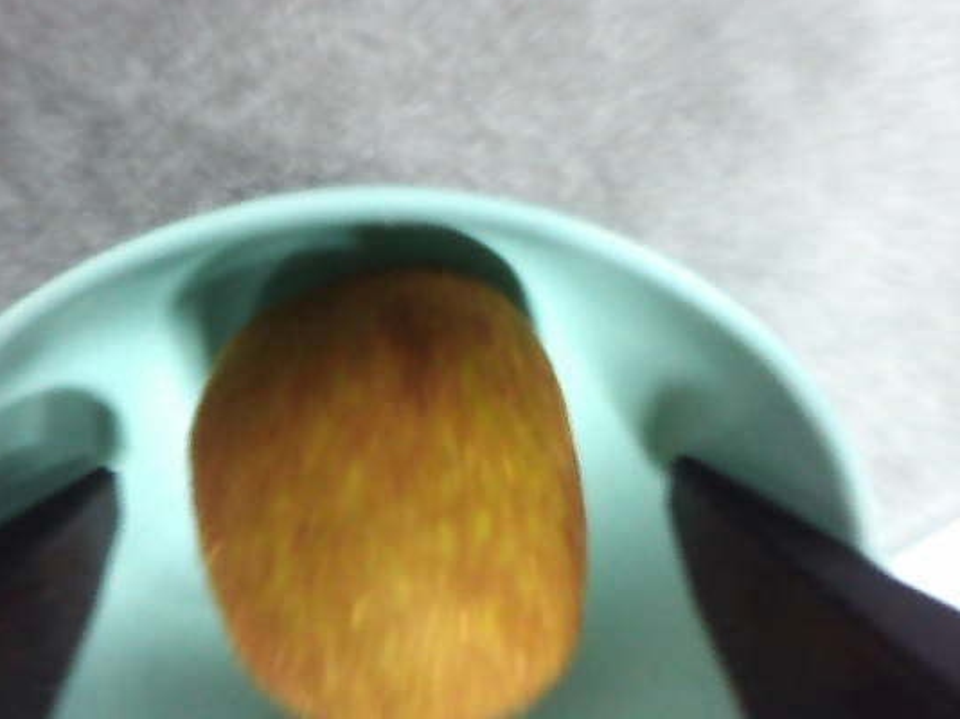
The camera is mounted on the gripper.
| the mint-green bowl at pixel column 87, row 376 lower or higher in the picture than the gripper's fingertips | higher |
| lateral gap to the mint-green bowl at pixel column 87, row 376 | left 4.3 cm |
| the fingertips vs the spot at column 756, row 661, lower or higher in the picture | higher |
